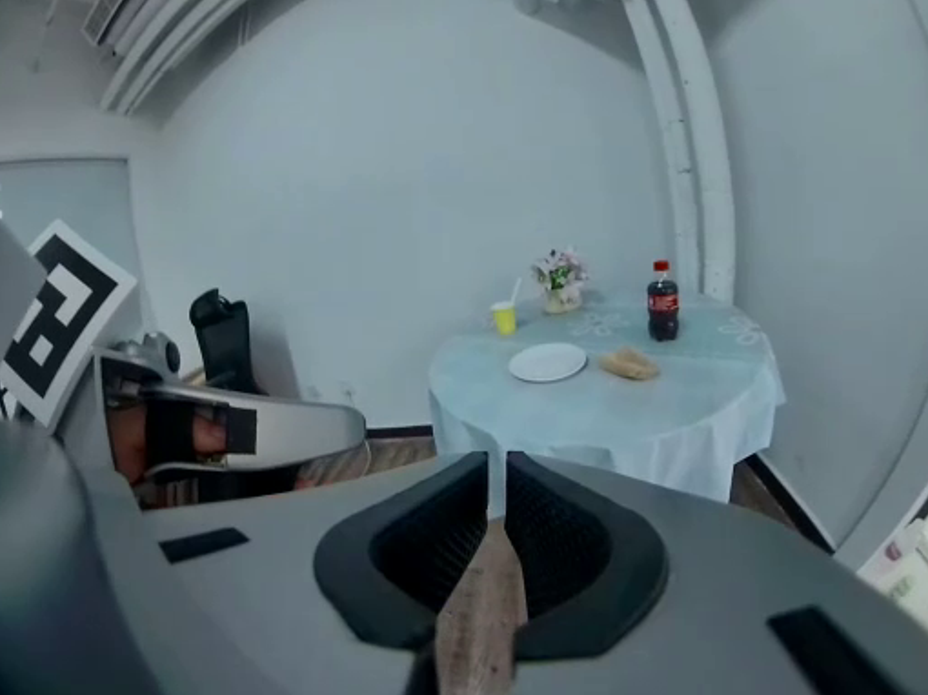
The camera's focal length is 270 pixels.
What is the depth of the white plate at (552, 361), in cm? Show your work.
Real size ~ 15.2 cm
Edge pixels: (509, 367), (587, 358)
Size in pixels = sqrt((587 - 509)**2 + (367 - 358)**2) = 79 px
Depth = focal length * real size / size in pixels = 270 * 15.2 / 79 = 51.9 cm
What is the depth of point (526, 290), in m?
1.20
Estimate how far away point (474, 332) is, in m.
0.84
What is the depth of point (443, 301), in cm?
124.7
